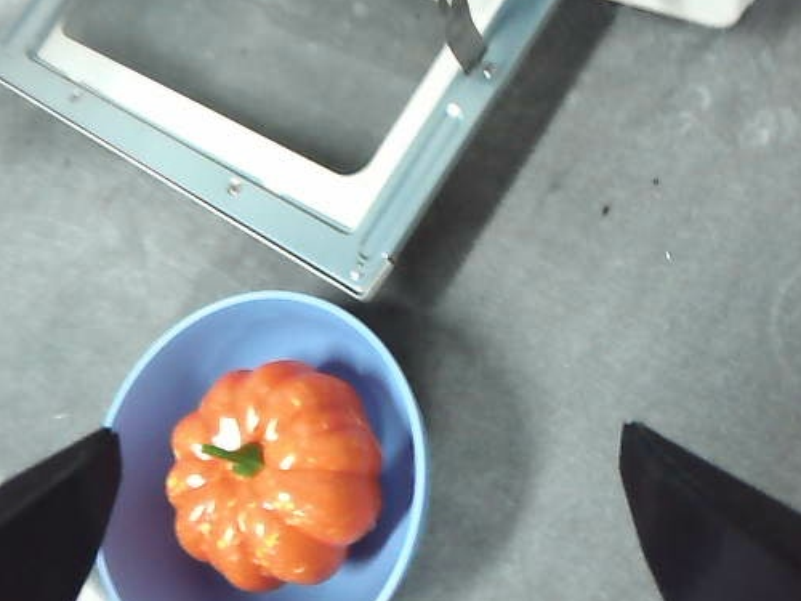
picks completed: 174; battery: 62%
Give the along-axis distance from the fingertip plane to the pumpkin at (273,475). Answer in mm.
104 mm
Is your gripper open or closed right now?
It's open.
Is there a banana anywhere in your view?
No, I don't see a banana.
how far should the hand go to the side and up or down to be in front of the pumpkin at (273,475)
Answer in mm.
left by 34 mm / down by 83 mm
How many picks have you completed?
I've completed 174 picks.
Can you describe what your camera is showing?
I see a shiny orange pumpkin with a green stem in a blue bowl on a grey surface, next to a pale metal-edged frame, with two dark gripper fingers at the sides.
